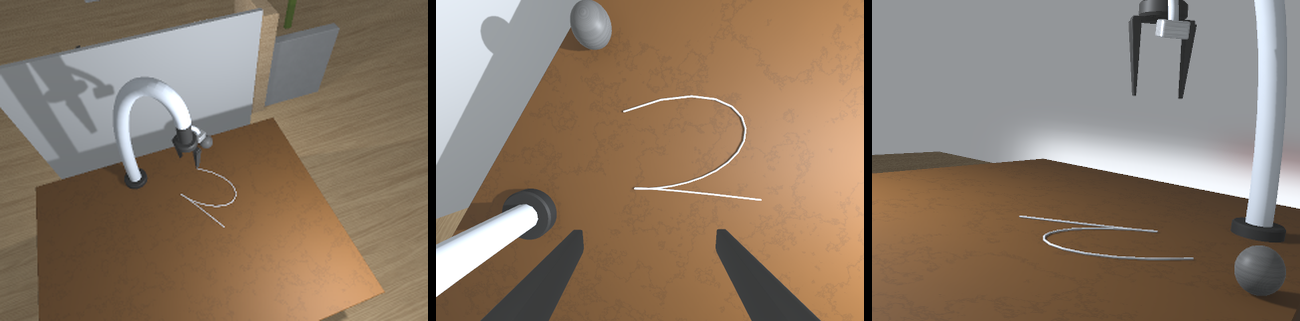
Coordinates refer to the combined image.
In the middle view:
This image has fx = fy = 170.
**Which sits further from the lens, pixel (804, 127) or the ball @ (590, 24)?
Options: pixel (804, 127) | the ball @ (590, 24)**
pixel (804, 127)

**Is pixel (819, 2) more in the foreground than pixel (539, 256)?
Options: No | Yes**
Yes

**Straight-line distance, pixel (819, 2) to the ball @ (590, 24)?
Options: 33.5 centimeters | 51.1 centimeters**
33.5 centimeters

